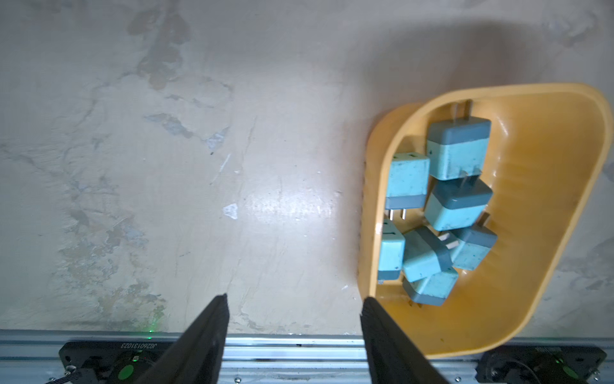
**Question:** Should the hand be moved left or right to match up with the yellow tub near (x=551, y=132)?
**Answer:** Right.

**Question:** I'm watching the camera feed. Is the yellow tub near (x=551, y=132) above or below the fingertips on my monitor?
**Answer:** Above.

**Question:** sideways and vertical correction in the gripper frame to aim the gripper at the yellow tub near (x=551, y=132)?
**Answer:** Right 21.0 centimeters / up 4.5 centimeters.

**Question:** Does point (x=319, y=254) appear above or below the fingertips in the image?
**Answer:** Above.

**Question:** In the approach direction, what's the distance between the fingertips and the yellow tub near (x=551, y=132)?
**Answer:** 11.7 centimeters.

